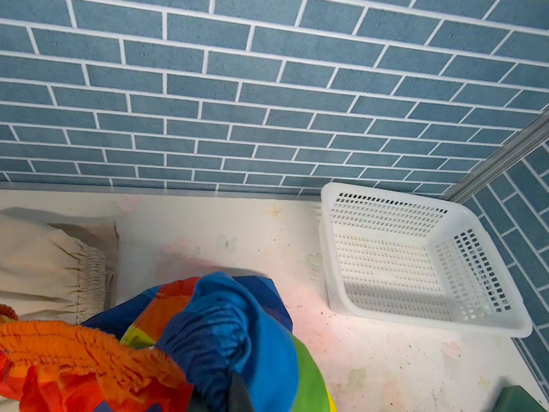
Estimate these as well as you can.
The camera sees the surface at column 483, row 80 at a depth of 60.4 cm.
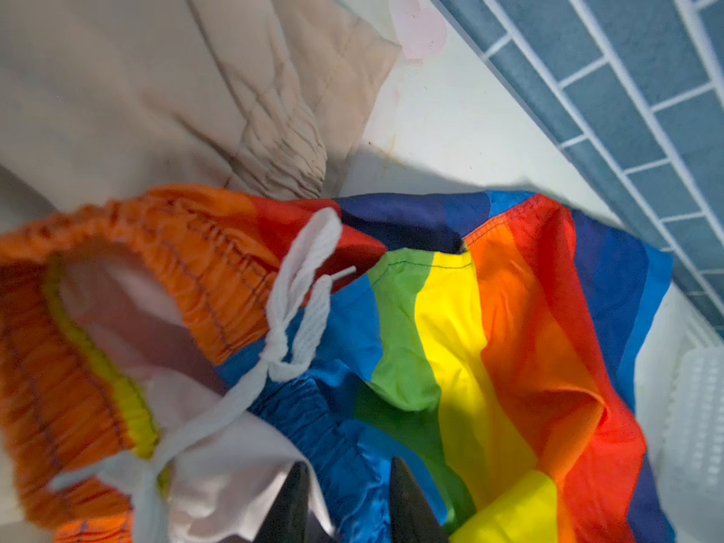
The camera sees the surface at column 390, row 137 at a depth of 21.1 cm.
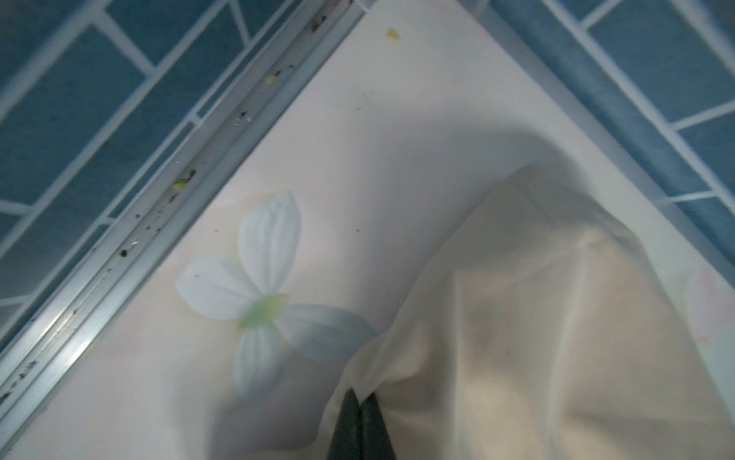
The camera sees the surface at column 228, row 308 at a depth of 15.5 cm.
